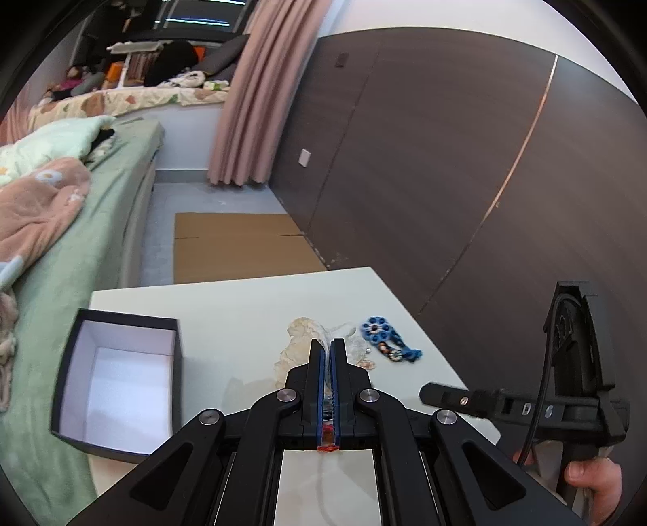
the point at (253,121) farther than the point at (505,365) by (cm): 67.9
farthest of the point at (298,492) and the point at (180,113): point at (180,113)
the point at (157,174) camera depth (cm): 120.7
